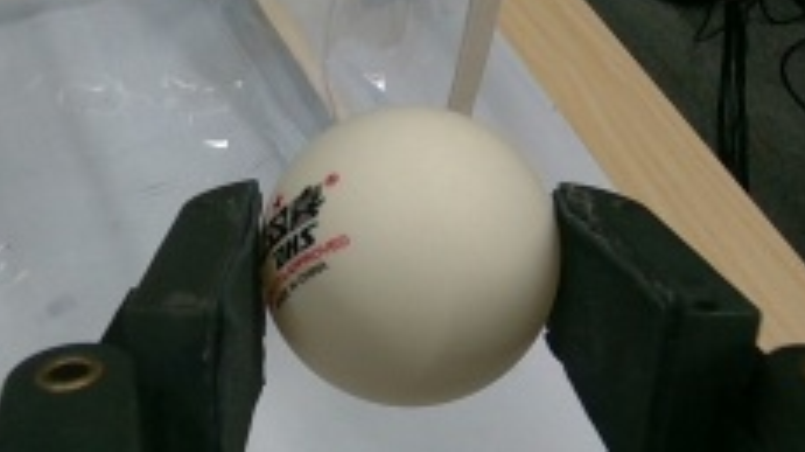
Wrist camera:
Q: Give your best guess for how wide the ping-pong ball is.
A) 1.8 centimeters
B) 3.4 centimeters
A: B
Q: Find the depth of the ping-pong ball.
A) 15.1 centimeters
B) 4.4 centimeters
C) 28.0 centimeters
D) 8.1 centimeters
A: D
